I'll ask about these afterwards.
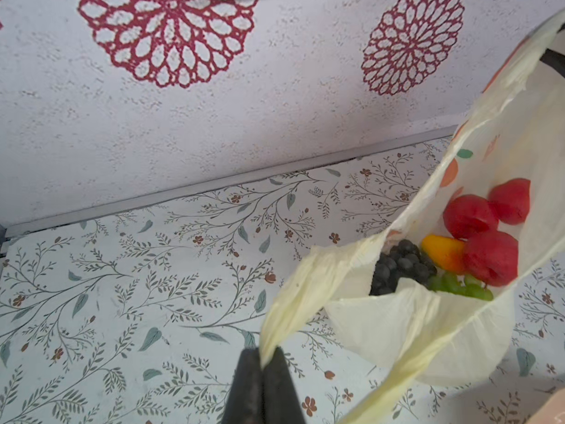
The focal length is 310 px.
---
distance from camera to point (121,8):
31.6 cm
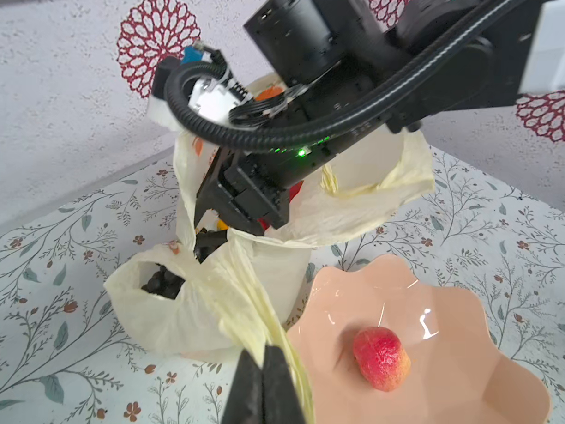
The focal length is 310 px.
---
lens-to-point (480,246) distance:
52.5 cm
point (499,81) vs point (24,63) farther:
Point (24,63)
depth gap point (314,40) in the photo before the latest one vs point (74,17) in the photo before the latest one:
11.0 cm
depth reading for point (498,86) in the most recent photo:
17.0 cm
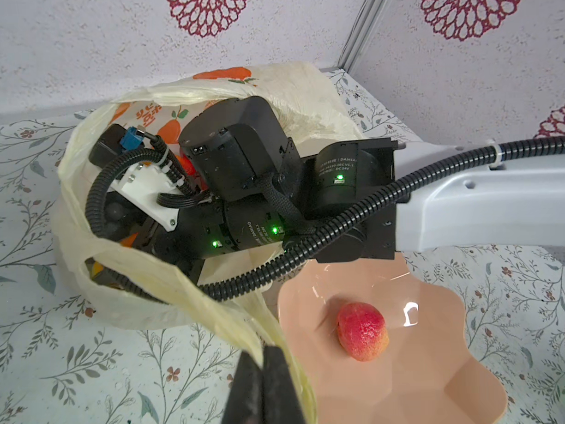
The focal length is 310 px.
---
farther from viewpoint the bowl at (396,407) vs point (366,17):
Point (366,17)
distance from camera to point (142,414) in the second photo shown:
33.0 cm
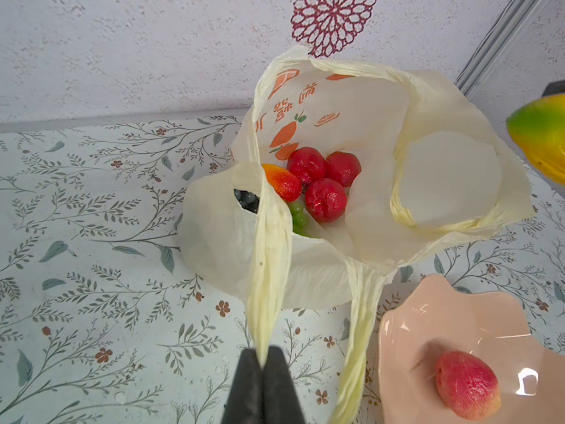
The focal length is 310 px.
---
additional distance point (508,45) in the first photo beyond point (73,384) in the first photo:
16.4 cm
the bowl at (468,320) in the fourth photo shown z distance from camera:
39.5 cm
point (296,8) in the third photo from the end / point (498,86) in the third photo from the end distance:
11.7 cm
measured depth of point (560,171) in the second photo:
62.3 cm
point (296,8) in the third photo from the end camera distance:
16.4 cm
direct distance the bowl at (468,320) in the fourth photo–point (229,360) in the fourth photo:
28.5 cm
